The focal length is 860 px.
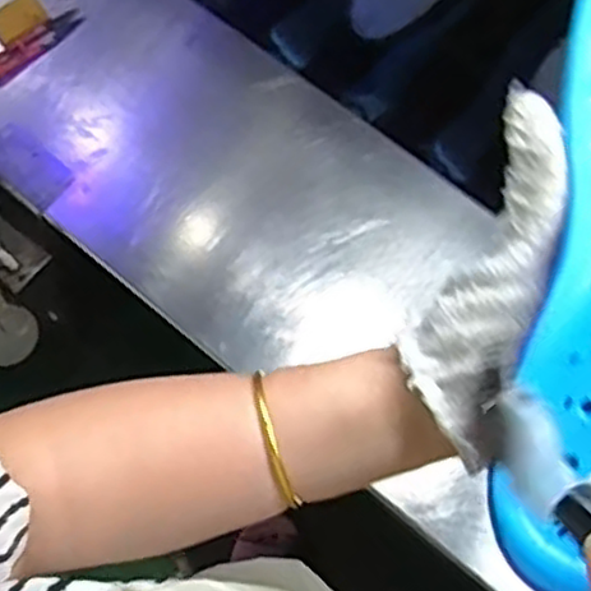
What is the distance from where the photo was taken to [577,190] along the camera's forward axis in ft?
0.985

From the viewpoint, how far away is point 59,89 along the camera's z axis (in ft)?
2.655

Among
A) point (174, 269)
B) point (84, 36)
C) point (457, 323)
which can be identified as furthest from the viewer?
point (84, 36)

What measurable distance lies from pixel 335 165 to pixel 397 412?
43.3 cm

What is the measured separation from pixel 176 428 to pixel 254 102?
48.9 centimetres

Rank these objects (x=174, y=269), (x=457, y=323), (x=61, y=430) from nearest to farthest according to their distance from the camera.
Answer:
(x=457, y=323)
(x=61, y=430)
(x=174, y=269)

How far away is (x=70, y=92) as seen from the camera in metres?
0.807

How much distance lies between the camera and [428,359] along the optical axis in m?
0.332

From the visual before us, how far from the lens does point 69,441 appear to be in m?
0.348

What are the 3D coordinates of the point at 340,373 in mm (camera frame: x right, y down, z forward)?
(18, 32, 351)

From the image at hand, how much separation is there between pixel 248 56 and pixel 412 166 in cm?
19.0

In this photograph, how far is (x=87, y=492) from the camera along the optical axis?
0.341 m

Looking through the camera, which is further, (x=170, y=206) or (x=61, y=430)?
(x=170, y=206)

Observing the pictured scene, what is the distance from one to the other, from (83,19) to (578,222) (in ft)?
2.121

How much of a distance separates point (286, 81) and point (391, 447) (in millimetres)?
504

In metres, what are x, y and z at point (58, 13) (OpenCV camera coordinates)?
(-0.220, -0.259, 0.829)

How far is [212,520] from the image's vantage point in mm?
361

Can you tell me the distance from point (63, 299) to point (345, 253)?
319mm

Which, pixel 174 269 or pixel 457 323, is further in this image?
pixel 174 269

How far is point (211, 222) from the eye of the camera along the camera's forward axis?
745 mm

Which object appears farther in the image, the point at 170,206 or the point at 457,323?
the point at 170,206

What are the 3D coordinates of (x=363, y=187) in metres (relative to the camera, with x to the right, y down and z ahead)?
(0.056, -0.089, 0.730)

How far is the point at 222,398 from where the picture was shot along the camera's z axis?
1.163ft
